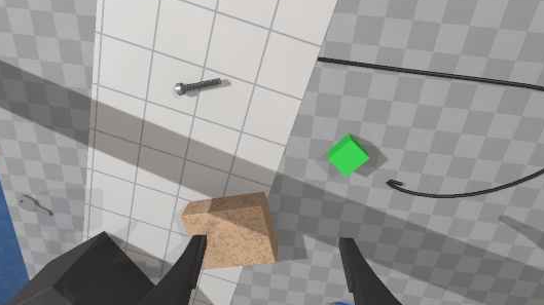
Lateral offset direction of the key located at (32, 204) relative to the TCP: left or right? left
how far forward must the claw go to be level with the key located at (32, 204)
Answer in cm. 20.3 cm
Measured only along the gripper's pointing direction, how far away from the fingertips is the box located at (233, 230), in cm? 15.1 cm
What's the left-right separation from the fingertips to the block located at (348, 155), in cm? 6.9 cm to the right
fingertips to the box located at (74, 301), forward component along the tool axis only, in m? 0.104 m
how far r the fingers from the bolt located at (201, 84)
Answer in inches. 8.0 in
